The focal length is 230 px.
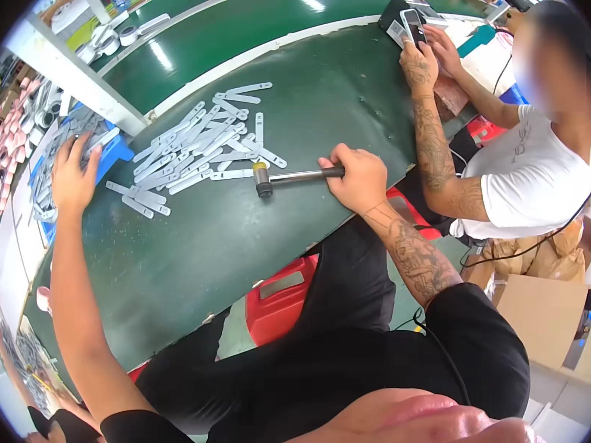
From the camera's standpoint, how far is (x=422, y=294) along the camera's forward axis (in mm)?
346

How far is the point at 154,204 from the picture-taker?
0.377 metres

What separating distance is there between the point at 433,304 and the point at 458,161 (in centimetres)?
51.2

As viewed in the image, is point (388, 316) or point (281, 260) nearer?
point (281, 260)

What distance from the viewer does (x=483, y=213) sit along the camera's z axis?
31.7 centimetres

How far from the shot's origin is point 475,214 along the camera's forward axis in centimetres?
33.6

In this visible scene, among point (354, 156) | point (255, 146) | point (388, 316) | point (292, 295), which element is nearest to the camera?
point (354, 156)

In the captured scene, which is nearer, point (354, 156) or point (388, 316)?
point (354, 156)

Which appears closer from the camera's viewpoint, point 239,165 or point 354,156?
point 354,156

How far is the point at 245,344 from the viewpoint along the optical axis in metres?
1.010

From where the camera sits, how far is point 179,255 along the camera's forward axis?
0.380 m

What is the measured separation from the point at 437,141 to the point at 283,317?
570mm

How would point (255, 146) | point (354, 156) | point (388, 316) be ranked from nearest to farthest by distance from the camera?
point (354, 156)
point (255, 146)
point (388, 316)

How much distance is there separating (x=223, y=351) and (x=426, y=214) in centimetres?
119.0

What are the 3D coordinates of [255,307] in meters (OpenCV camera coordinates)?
(-0.131, 0.275, 0.682)

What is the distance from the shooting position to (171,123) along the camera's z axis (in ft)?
1.253

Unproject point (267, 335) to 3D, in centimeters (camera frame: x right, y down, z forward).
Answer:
(-8.1, 31.9, 57.6)

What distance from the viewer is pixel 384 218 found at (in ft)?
1.203

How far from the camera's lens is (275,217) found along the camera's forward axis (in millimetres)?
402

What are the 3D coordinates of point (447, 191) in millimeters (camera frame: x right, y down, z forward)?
(303, -62, 376)

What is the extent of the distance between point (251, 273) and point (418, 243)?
0.974ft

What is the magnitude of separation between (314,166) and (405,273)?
0.849ft

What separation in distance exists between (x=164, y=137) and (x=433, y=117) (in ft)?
1.783
